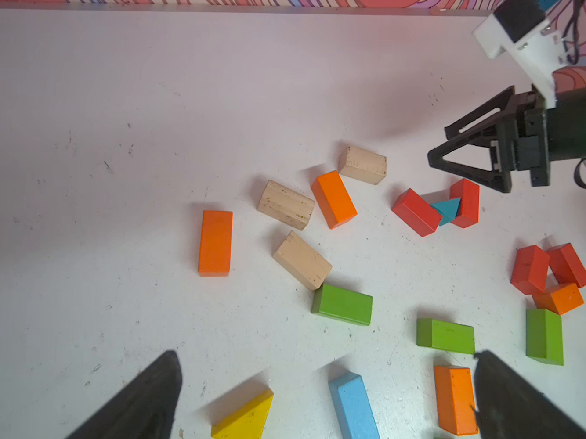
With respect to the gripper, is the yellow triangle located on the left or on the right?
[A] right
[B] left
Answer:
[B] left
With respect to the gripper, is the orange block at (217,220) located on the left or on the right?
[A] right
[B] left
Answer:
[B] left
With respect to the gripper, is the light blue brick at (361,436) located on the left or on the right?
[A] right
[B] left
Answer:
[A] right
With respect to the gripper, is the orange brick at (454,386) located on the left or on the right?
[A] left
[B] right
Answer:
[B] right
Tell me how far into the scene the orange block at (217,220) sits, measured from the camera.
[A] 30.3 centimetres
[B] 65.4 centimetres
Answer:
[A] 30.3 centimetres
I need the approach-axis distance from the fingertips to the orange brick at (454,386).
[A] 27.0 centimetres
[B] 7.3 centimetres
[C] 14.1 centimetres
Answer:
[C] 14.1 centimetres
